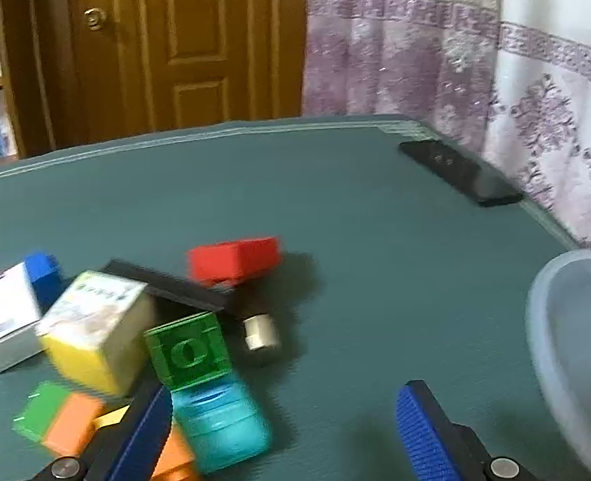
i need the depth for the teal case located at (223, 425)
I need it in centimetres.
17.2 cm
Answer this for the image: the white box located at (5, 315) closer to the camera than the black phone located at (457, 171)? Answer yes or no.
yes
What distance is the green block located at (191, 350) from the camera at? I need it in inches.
7.3 in
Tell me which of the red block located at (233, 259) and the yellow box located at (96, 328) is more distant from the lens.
the red block
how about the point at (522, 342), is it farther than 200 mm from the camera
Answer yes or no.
yes
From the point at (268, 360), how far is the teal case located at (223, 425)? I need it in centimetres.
5.6 cm
